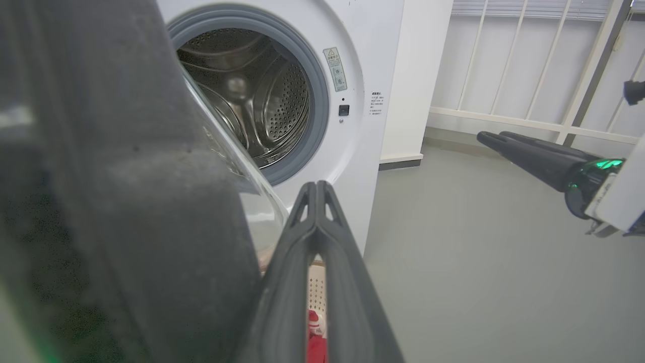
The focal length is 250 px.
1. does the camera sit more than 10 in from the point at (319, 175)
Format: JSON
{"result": true}
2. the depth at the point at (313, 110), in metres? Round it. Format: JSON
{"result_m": 0.51}
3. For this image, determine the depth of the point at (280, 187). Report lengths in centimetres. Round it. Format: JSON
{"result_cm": 56}
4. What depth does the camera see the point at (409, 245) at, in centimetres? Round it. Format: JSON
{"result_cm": 84}
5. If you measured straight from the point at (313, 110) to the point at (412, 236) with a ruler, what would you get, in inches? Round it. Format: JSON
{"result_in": 24}
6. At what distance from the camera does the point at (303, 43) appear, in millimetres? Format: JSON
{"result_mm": 436}
